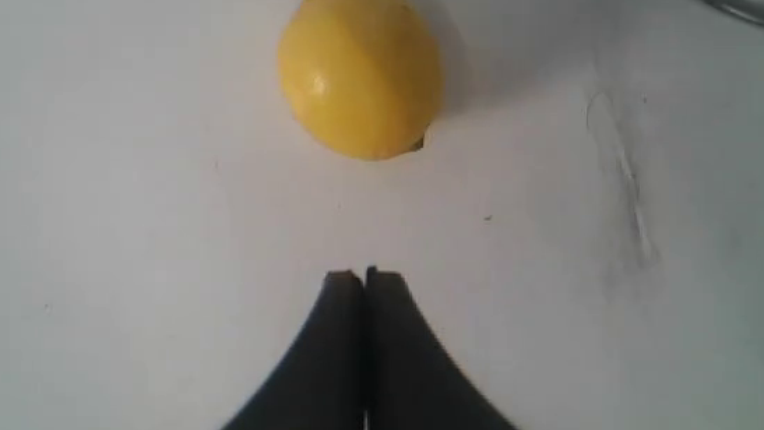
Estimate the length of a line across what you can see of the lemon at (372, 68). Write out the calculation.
Physical size: about 5.6 cm
Edges: (286, 97), (437, 47)
Apparent size = sqrt((437 - 286)^2 + (97 - 47)^2) = 159 px
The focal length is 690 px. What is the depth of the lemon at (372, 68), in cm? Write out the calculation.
Distance = focal length * physical size / apparent size = 690 * 5.6 / 159 = 24.3 cm
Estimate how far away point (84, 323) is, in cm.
27.6
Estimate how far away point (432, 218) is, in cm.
27.7
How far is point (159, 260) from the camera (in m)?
0.276
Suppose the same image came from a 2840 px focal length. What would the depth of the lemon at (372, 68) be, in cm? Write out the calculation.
Distance = focal length * physical size / apparent size = 2840 * 5.6 / 159 = 100.0 cm
